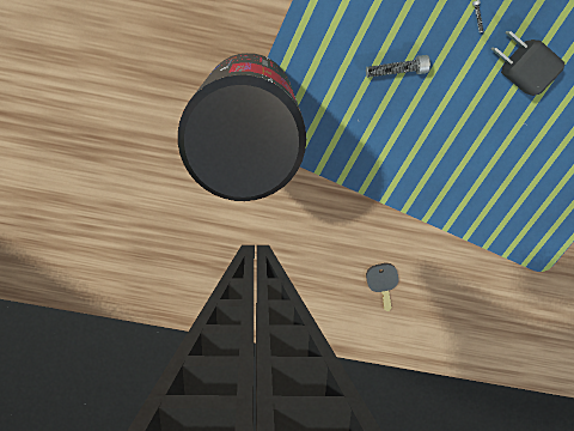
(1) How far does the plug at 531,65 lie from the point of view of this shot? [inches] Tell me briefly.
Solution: The depth is 12.7 in.
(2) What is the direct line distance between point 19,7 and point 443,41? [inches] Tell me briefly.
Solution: About 11.7 in apart.
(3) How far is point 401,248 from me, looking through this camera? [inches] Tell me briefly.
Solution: Somewhere near 15.8 in.
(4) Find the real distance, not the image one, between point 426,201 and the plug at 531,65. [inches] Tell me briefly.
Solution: Around 4.7 in.
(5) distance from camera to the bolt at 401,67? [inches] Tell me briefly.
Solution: Approximately 12.9 in.
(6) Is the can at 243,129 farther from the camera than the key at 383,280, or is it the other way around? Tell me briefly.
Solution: The key is more distant.
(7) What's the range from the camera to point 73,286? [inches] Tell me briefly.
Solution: Looks like 15.8 in.
